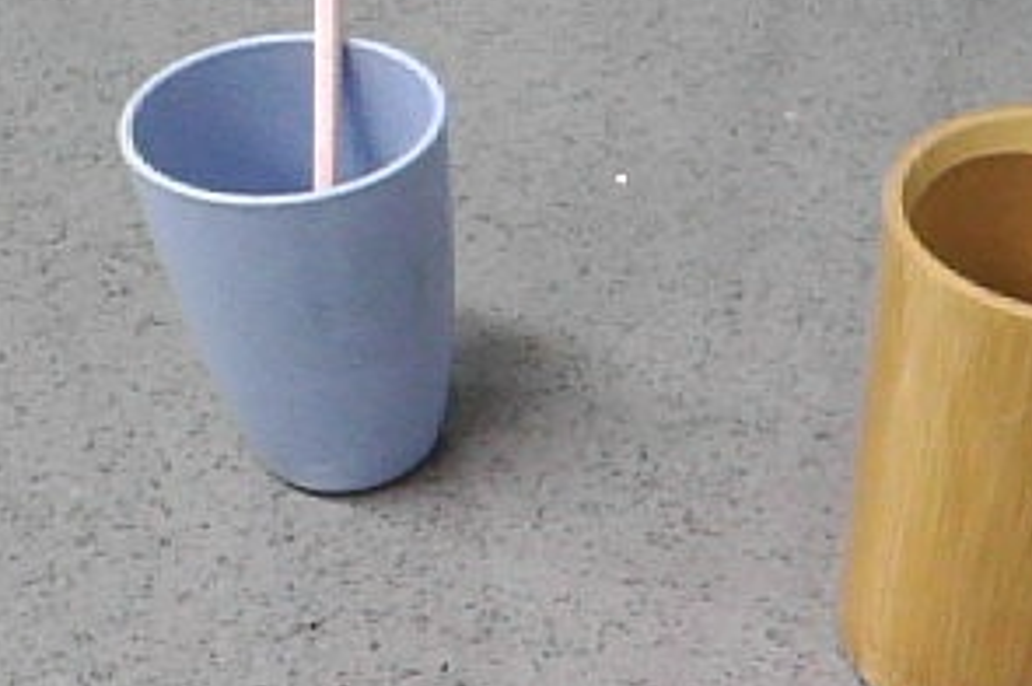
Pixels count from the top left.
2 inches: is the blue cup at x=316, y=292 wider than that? Yes
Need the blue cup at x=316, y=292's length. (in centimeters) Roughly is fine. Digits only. 12
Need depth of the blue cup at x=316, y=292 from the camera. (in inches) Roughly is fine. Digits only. 17
